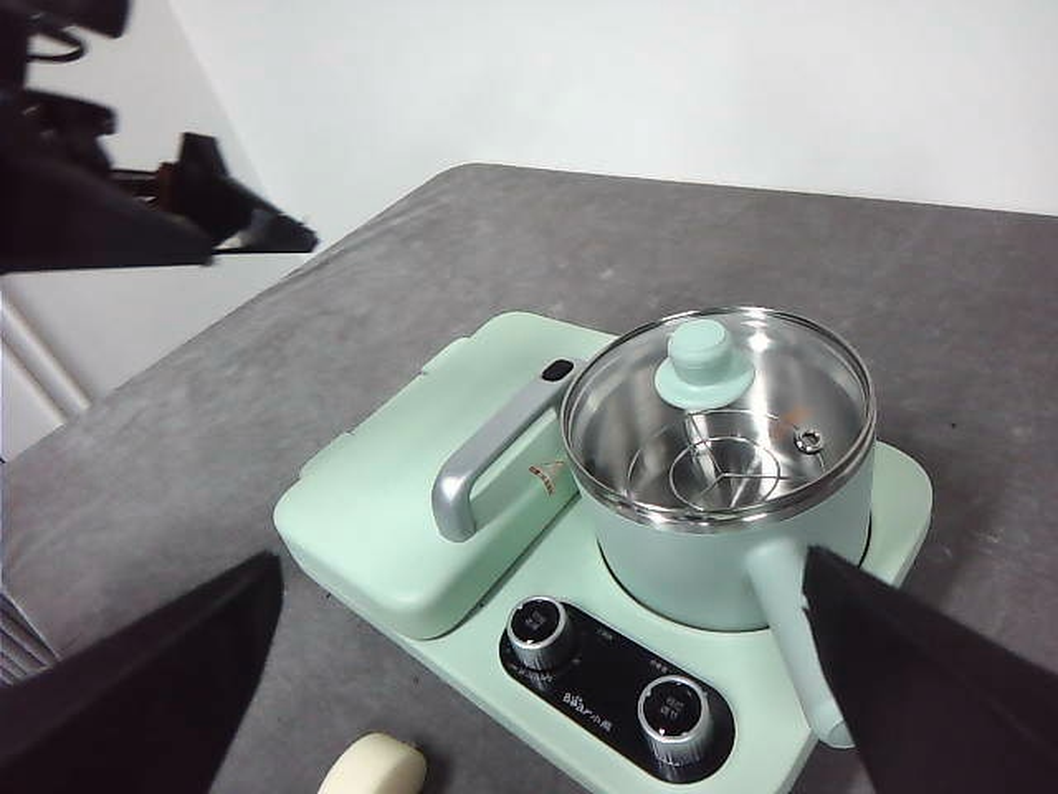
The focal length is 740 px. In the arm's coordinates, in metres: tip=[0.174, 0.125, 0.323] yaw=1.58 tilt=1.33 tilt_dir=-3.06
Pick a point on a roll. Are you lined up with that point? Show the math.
Roll: at (376, 766)
Going straight down, the gripper lands: below the image
Offset right in the image ≈ -0.163 m
Offset up in the image ≈ 0.125 m
Image right, in the arm's axes = (cos(yaw), sin(yaw)) = (cos(1.58), sin(1.58)) = (-0.009, 1.000)
Image up, in the arm's axes = (-sin(yaw), cos(yaw)) = (-1.000, -0.009)
Move = offset right * image right + offset up * image up = -0.163 * (-0.009, 1.000) + 0.125 * (-1.000, -0.009) = (-0.124, -0.164) m
Target = tip + move = (0.174, 0.125) + (-0.124, -0.164) = (0.050, -0.039) m
Distance to move = sqrt((-0.124)^2 + (-0.164)^2) = 0.206 m
Lined up (within 0.02 m)? 0.206 >= 0.02, so no
